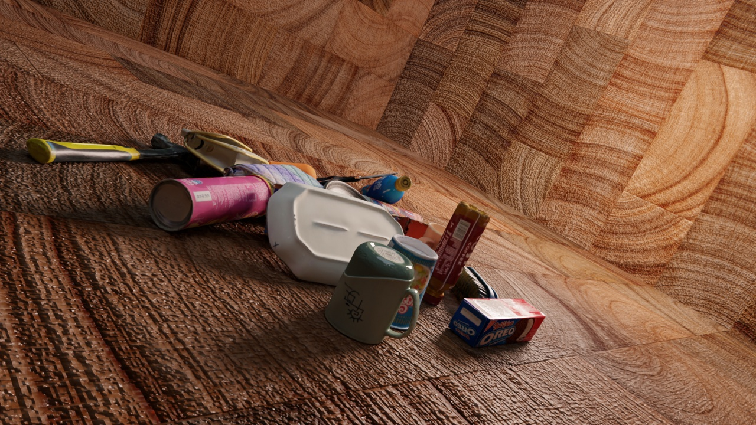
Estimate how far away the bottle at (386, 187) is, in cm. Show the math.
Opposite edges: (364, 186), (406, 190)
Real span parallel to the image plane ≈ 9.6 cm
Apparent span = √((406 - 364)² + (190 - 186)²) = 42 px
Focal length ≈ 540 px
Distance from the camera = focal length × real span / apparent span = 540 × 9.6 / 42 = 123.4 cm
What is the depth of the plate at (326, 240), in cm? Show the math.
Opposite edges: (267, 234), (403, 234)
Real span parallel to the image plane ≈ 20.7 cm
Apparent span = 403 - 267 = 136 px
Distance from the camera = focal length × real span / apparent span = 540 × 20.7 / 136 = 82.2 cm
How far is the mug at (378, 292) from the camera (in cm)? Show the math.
Opposite edges: (395, 249), (354, 340)
Real span parallel to the image plane ≈ 12.4 cm
Apparent span = √((395 - 354)² + (340 - 249)²) = 100 px
Distance from the camera = focal length × real span / apparent span = 540 × 12.4 / 100 = 67.0 cm
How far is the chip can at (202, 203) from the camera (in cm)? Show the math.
Opposite edges: (148, 206), (268, 201)
Real span parallel to the image plane ≈ 17.6 cm
Apparent span = √((268 - 148)² + (206 - 201)²) = 120 px
Distance from the camera = focal length × real span / apparent span = 540 × 17.6 / 120 = 79.2 cm
